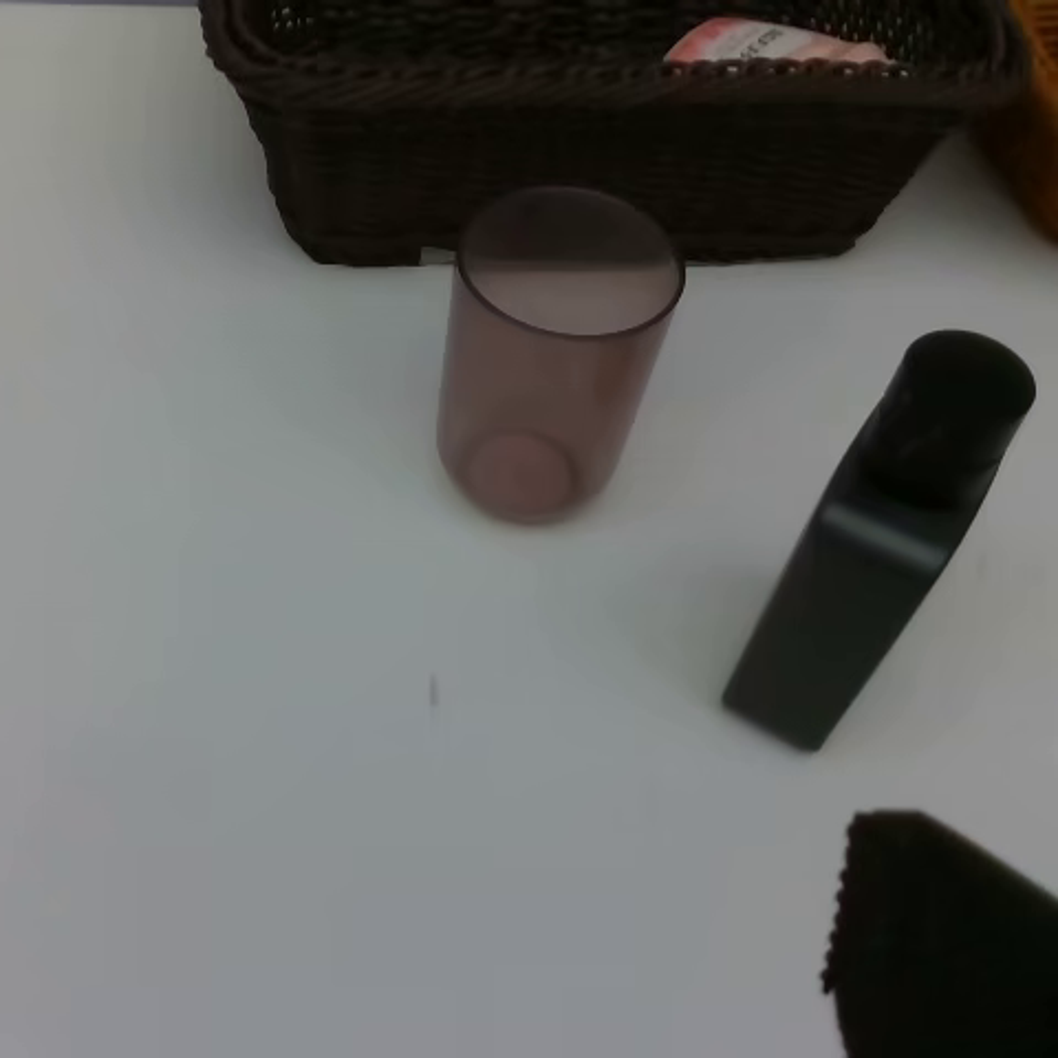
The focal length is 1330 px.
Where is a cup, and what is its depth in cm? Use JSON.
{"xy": [558, 353], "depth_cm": 38.2}
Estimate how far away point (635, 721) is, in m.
0.418
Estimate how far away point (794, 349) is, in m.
0.519
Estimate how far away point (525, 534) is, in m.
0.460
